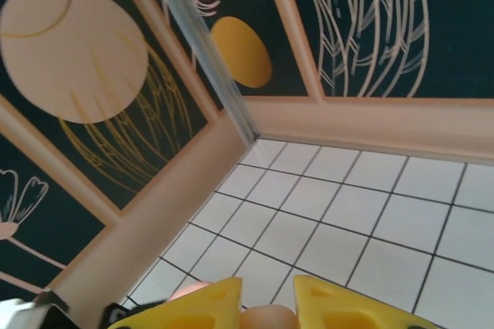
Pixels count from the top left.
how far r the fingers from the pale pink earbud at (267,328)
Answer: roughly 9 mm
